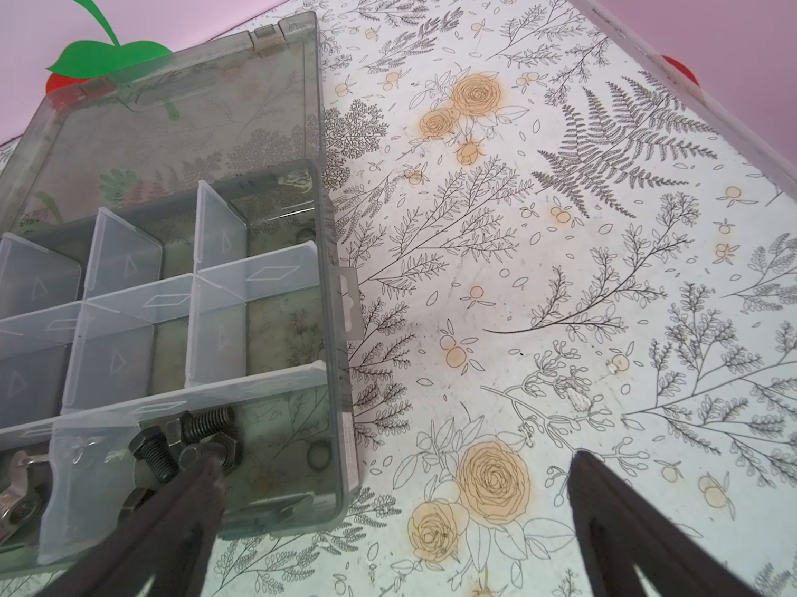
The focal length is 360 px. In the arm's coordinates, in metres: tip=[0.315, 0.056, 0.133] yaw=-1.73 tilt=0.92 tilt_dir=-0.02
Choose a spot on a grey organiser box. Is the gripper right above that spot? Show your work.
Grey organiser box: pixel (143, 290)
Spot straight below the gripper: (436, 465)
Gap right in the image ≈ -0.168 m
Gap up in the image ≈ 0.088 m
Image right, in the arm's axes = (cos(yaw), sin(yaw)) = (cos(-1.73), sin(-1.73)) = (-0.159, -0.987)
Image up, in the arm's axes = (-sin(yaw), cos(yaw)) = (0.987, -0.159)
Move = gap right × image right + gap up × image up = -0.168 × (-0.159, -0.987) + 0.088 × (0.987, -0.159) = (0.114, 0.152) m
New position = tip + move = (0.315, 0.056) + (0.114, 0.152) = (0.429, 0.208) m
Length of the move = √(0.114² + 0.152²) = 0.190 m
Lined up (within 0.02 m)? 0.190 ≥ 0.02, so no
